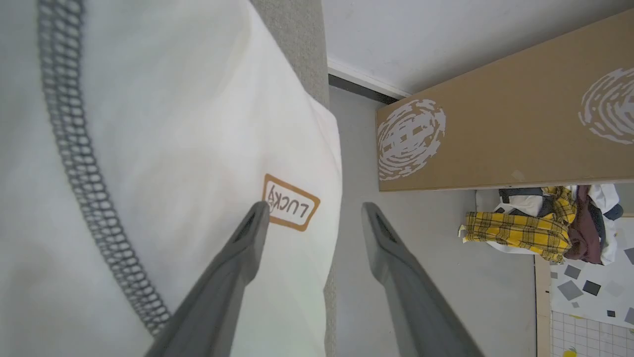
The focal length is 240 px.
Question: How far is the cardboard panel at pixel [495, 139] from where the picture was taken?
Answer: It's about 47.2 centimeters away.

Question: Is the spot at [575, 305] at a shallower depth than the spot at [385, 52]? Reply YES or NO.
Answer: NO

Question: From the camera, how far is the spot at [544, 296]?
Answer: 124.1 centimeters or so.

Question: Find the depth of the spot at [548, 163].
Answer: 40.4 centimeters.

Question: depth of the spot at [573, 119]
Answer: Estimated at 37.7 centimeters.

